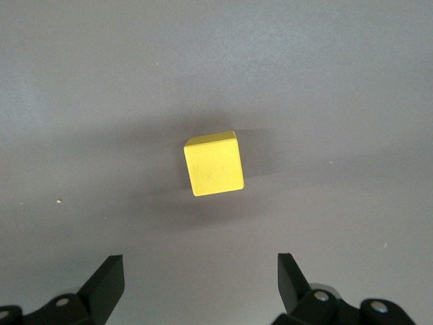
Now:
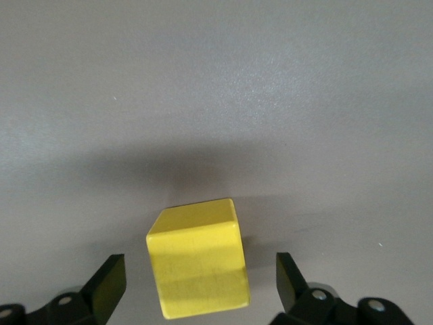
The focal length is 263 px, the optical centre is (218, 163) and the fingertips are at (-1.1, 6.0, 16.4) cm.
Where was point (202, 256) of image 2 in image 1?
[216, 159]
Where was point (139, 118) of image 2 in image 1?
[174, 77]
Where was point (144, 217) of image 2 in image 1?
[177, 142]
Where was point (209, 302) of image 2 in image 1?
[220, 186]
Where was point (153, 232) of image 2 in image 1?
[187, 145]
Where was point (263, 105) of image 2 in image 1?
[256, 68]
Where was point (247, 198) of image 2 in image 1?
[244, 130]
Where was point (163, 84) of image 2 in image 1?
[189, 54]
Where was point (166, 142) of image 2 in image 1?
[191, 93]
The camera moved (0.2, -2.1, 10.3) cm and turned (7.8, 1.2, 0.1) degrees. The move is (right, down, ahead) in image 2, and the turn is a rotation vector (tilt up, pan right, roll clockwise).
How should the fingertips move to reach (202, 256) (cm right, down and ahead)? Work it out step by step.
Match in image 1: (216, 159)
Lens distortion: small
With the camera's turn undone = (216, 159) rotated by (-7.8, -1.2, -0.1) degrees = (210, 195)
Parallax in y = 195 - 256 = -61 px
Pixels from centre = 195 - 163 = 32 px
Depth = (focal length * move down - pixels from centre * move ahead) / parallax = (263 * (-2.1) - 32 * 10.3) / (-61) = (-552.3 - 329.6) / (-61) = -881.9 / (-61) = 14.5 cm
Right of the camera = (x - centre x) * depth / focal length = (202 - 218) * 14.5 / 263 = -0.9 cm
Down from the camera = (y - centre y) * depth / focal length = (256 - 163) * 14.5 / 263 = 5.1 cm
Offset = (right, down, depth) - fingertips = (-0.9, 5.1, 14.5) - (-1.1, 6.0, 16.4) = (0.2, -0.9, -1.9) cm
Would closing now pinch that exact spot? maybe
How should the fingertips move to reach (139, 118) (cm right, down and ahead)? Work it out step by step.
Match in image 1: (174, 77)
Lens distortion: small
With the camera's turn undone = (174, 77) rotated by (-7.8, -1.2, -0.1) degrees = (170, 115)
Parallax in x = 170 - 139 = 31 px
Pixels from centre = 170 - 218 = -48 px
Depth = (focal length * move right - pixels from centre * move ahead) / parallax = (263 * 0.2 - (-48) * 10.3) / 31 = (52.6 - (-494.4)) / 31 = 547 / 31 = 17.6 cm
Right of the camera = (x - centre x) * depth / focal length = (139 - 218) * 17.6 / 263 = -5.3 cm
Down from the camera = (y - centre y) * depth / focal length = (118 - 163) * 17.6 / 263 = -3.0 cm
Offset = (right, down, depth) - fingertips = (-5.3, -3.0, 17.6) - (-1.1, 6.0, 16.4) = (-4.2, -9.0, 1.2) cm
Would closing now pinch that exact spot? no
